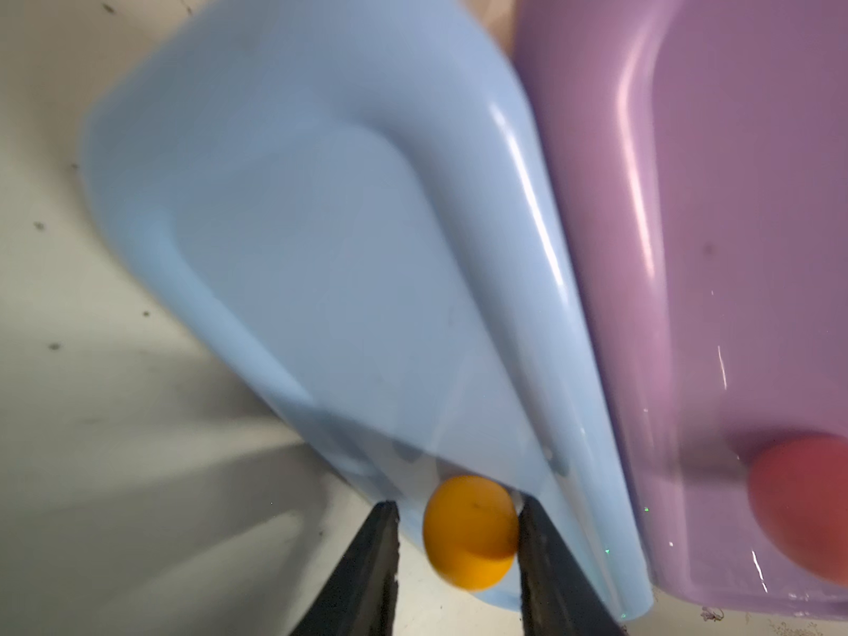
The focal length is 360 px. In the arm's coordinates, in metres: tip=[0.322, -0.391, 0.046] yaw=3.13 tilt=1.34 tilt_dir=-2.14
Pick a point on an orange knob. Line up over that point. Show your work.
Orange knob: pixel (471, 531)
Spot straight below the gripper: (459, 515)
Offset right in the image ≈ -0.009 m (as if seen from straight overhead; perspective puts the point's pixel right of the landing spot)
Offset up in the image ≈ -0.003 m
Image right, in the arm's axes = (cos(yaw), sin(yaw)) = (cos(3.13), sin(3.13)) = (-1.000, 0.012)
Image up, in the arm's axes = (-sin(yaw), cos(yaw)) = (-0.012, -1.000)
Move = offset right × image right + offset up × image up = -0.009 × (-1.000, 0.012) + (-0.003) × (-0.012, -1.000) = (0.009, 0.003) m
Target = tip + move = (0.322, -0.391) + (0.009, 0.003) = (0.331, -0.388) m
Distance to move = √(0.009² + 0.003²) = 0.009 m
Lined up before moving (within 0.02 m)? 0.009 < 0.02, so yes
